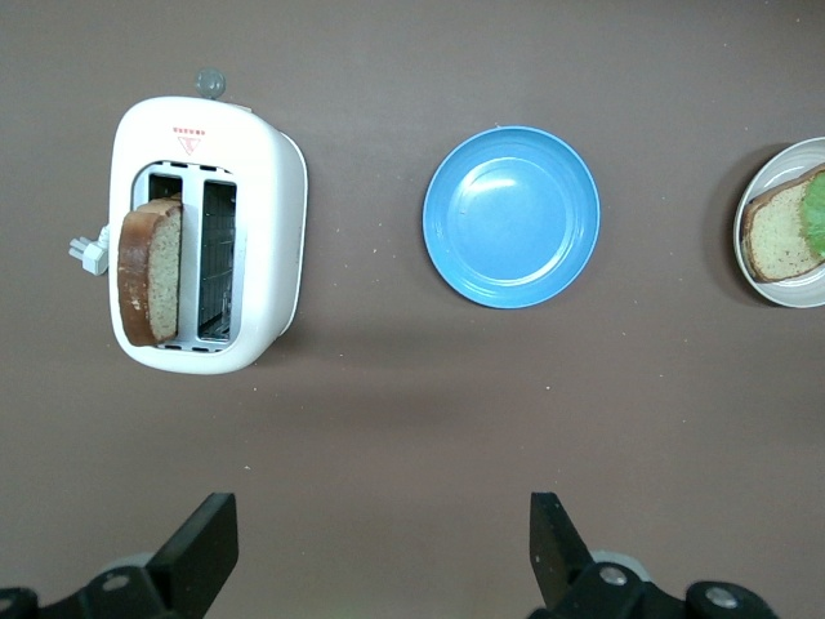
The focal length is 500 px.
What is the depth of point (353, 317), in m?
0.583
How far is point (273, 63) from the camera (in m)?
0.523
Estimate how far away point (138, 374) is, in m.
0.574
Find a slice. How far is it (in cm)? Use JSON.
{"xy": [150, 235], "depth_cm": 33.7}
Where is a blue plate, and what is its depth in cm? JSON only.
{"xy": [511, 203], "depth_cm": 56.6}
